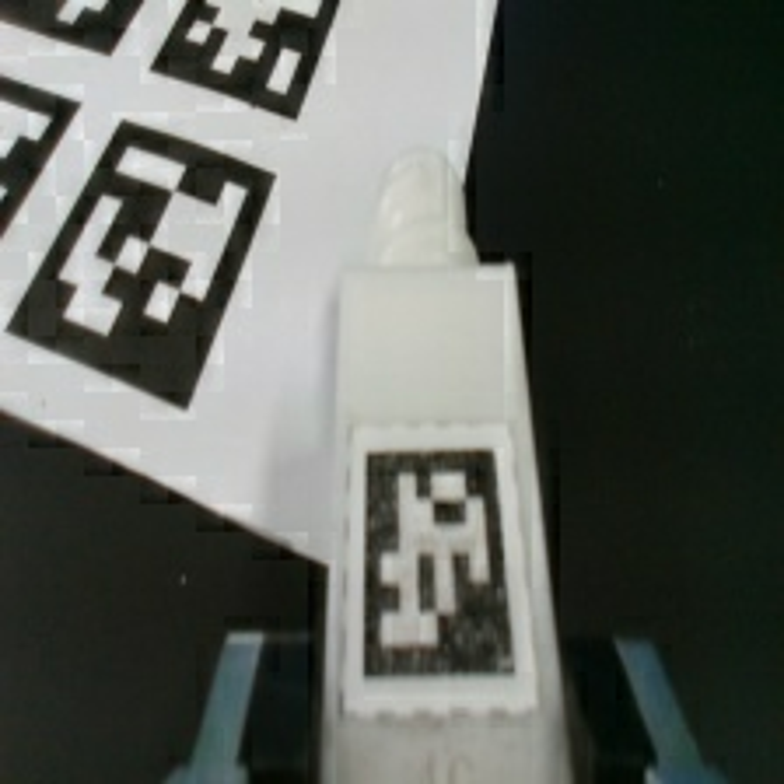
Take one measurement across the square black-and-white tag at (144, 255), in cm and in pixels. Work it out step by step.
Actual size ≈ 4.6 cm
Edges: (68, 223), (229, 291)
Size in pixels = √((229 - 68)² + (291 - 223)²) = 175 px
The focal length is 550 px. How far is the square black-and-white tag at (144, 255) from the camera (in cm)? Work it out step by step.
Distance = focal length × actual size / size in pixels = 550 × 4.6 / 175 = 14.5 cm
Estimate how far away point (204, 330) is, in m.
0.13
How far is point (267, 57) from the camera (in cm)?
17.1
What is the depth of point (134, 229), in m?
0.14
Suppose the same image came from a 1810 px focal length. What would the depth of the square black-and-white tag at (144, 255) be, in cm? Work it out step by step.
Distance = focal length × actual size / size in pixels = 1810 × 4.6 / 175 = 47.6 cm
